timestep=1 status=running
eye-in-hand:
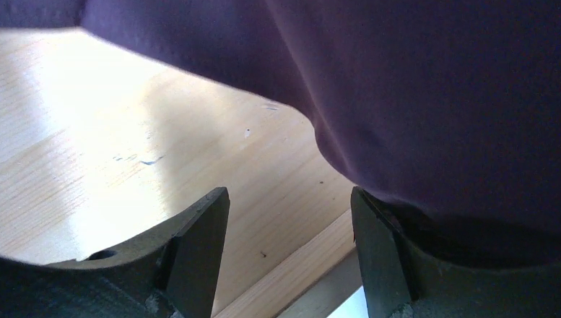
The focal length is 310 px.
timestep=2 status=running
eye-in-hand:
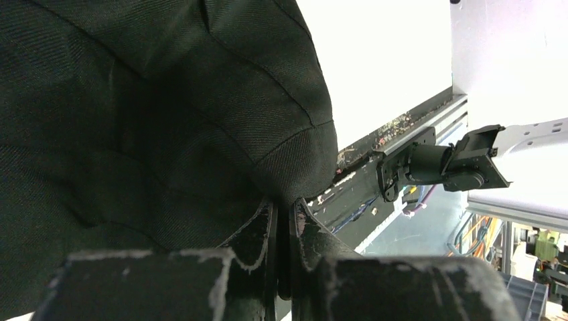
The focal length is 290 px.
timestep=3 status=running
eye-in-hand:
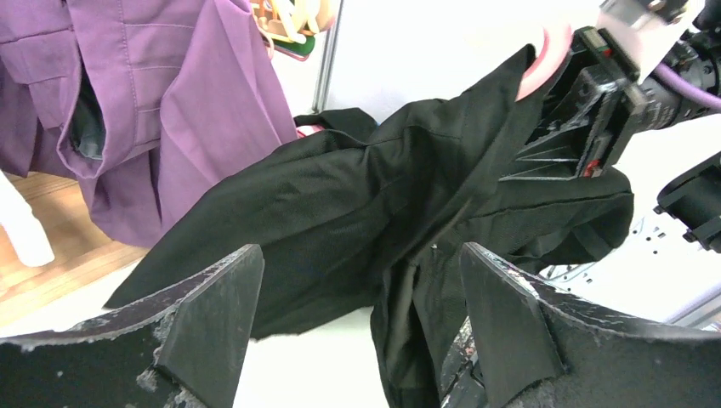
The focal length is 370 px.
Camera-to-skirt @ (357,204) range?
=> 28.8 cm
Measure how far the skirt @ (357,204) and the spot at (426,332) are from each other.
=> 12.7 cm
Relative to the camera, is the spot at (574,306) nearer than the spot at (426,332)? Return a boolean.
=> true
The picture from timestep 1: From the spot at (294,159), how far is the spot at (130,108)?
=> 9.3 cm
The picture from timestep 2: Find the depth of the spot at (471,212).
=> 77.4 cm
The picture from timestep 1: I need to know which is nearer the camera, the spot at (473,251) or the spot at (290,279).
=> the spot at (473,251)
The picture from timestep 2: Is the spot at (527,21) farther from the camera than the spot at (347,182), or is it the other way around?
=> the spot at (527,21)
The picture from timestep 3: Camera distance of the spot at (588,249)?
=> 48.3 cm
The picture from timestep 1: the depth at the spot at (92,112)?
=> 16.4 cm
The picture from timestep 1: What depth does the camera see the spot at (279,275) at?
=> 17.7 cm
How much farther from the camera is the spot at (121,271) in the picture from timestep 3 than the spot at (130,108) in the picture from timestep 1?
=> 41.6 cm
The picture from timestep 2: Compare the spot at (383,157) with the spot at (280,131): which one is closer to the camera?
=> the spot at (280,131)
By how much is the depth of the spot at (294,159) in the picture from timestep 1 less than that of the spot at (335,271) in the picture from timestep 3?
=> 16.7 cm
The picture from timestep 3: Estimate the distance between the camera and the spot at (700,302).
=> 70.4 cm
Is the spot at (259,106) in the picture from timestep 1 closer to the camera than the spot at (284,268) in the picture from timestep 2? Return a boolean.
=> false
